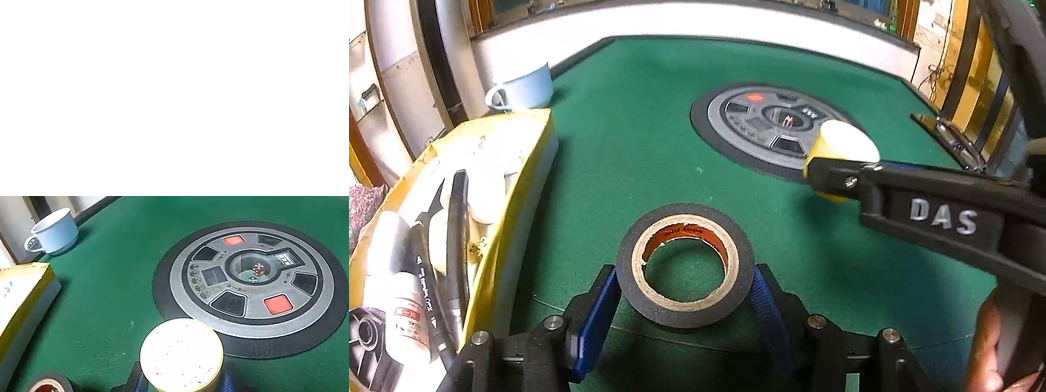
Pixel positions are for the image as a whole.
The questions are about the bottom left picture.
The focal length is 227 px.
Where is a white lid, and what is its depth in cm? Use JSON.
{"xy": [181, 357], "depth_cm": 10.3}
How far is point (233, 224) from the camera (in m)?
0.317
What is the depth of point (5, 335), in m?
0.188
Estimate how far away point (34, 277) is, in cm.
27.0
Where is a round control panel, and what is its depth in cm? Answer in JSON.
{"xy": [254, 283], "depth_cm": 22.6}
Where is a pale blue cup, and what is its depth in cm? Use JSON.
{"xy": [54, 235], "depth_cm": 33.1}
